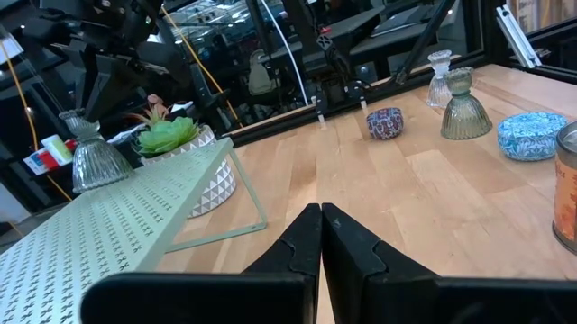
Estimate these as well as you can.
Tell me the distance from the camera to point (26, 84).
=> 2.691 m
Please tell me the depth of point (389, 167) as seen from the camera.
=> 0.443 m
what depth is point (73, 42) at
=> 0.343 m
What is the direct line distance between point (374, 139) and point (389, 167)?
=> 0.116 m
what is distance of point (252, 103) to the camera
=> 3.030 m
Is the distance from the camera to point (236, 101) greater than the distance to point (374, 139)? Write 1 for yes and 0 for no.
=> 1
What's the as-the-crow-flies distance from point (236, 101) to point (26, 84)?
=> 1.931 m
